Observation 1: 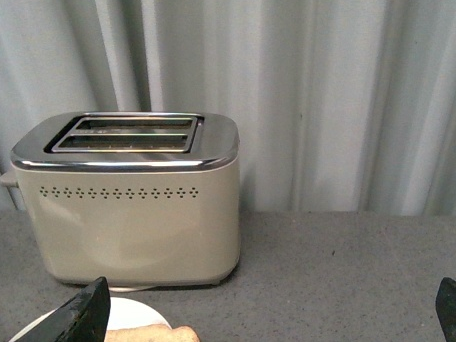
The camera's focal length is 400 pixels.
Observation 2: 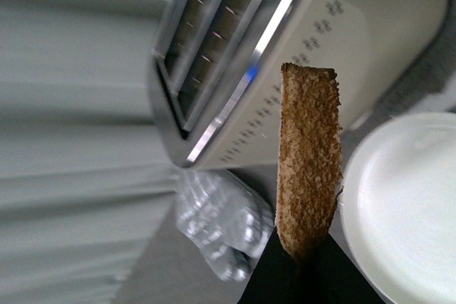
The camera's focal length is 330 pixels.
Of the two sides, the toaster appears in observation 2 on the right.
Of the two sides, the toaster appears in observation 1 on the left.
